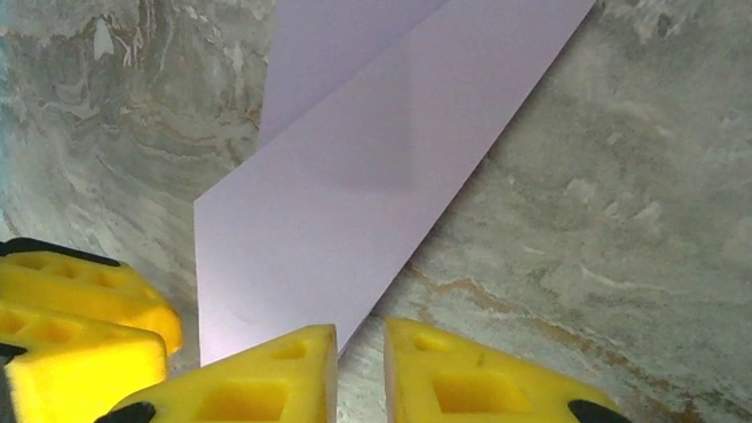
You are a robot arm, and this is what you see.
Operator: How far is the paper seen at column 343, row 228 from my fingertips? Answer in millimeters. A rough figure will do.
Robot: 39 mm
